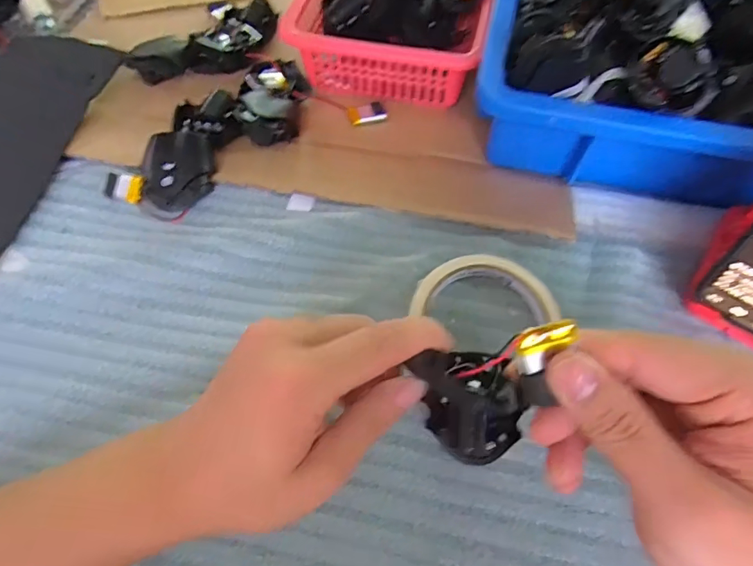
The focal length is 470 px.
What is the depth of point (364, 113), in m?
0.402
